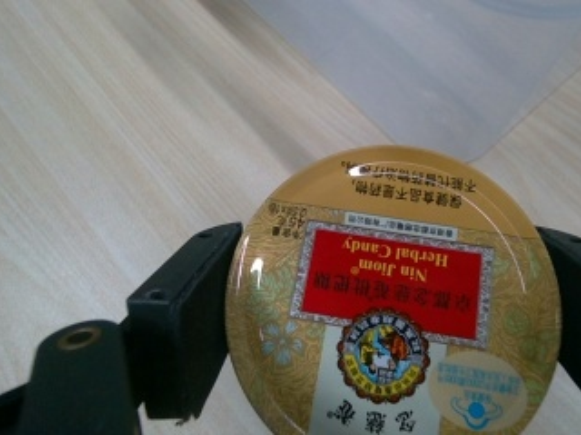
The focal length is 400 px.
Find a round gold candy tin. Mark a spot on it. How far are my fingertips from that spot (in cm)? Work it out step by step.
Where the fingertips would meet: pixel (375, 240), depth ≈ 11.2 cm
Round gold candy tin: pixel (394, 316), depth ≈ 7.3 cm
Forward = object depth − fingertip depth = 7.3 − 11.2 = -3.9 cm
Right of the fingertips ≈ 0.1 cm
Down from the fingertips ≈ 1.2 cm
Total distance = √(forward² + right² + down²) = √((-3.9)² + 0.1² + 1.2²) = 4.1 cm
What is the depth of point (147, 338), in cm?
6.3
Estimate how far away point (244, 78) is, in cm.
19.5
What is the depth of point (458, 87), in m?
0.20
